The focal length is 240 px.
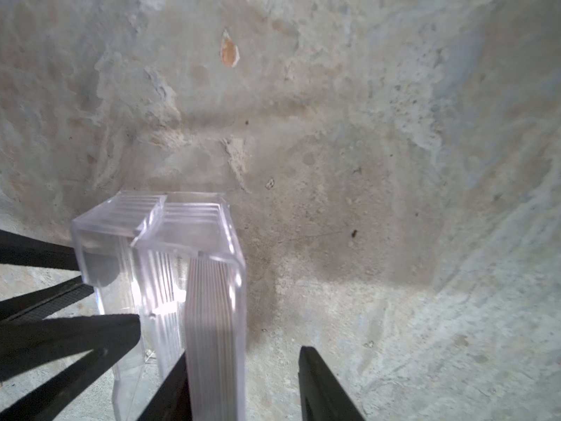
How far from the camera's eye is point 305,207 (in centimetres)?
11.6

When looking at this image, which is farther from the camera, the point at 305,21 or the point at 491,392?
the point at 491,392

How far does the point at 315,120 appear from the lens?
107 mm

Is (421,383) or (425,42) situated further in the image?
(421,383)

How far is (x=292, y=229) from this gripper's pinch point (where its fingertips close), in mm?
59

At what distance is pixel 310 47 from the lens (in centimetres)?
10.1

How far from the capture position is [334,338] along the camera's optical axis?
131mm

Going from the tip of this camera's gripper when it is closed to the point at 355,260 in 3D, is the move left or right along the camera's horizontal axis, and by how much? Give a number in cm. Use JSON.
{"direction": "right", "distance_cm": 5.0}

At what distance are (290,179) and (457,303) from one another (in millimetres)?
97

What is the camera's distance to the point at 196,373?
0.06 meters

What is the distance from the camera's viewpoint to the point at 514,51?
10.0 centimetres

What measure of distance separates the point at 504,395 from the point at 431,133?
0.13 meters

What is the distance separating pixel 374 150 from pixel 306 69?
0.139 ft

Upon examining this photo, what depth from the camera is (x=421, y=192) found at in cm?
11.2

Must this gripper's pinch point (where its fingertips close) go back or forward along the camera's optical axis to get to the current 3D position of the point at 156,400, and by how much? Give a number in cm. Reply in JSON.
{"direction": "back", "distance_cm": 3.1}

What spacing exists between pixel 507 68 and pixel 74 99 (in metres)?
0.18

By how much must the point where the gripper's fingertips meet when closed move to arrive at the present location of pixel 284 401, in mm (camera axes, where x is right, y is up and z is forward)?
(16, -56, 54)

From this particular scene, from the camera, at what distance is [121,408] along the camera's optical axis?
0.511 feet

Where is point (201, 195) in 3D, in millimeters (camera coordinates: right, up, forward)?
(-41, 7, 117)

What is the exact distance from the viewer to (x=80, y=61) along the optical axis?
10.5 cm

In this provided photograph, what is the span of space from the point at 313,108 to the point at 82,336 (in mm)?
121

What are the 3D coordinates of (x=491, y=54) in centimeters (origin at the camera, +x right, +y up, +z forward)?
(7.4, 5.1, 10.0)

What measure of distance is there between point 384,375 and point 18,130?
0.24m

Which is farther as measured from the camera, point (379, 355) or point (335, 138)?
point (379, 355)

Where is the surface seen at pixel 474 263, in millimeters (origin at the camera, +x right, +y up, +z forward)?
(85, -23, 118)
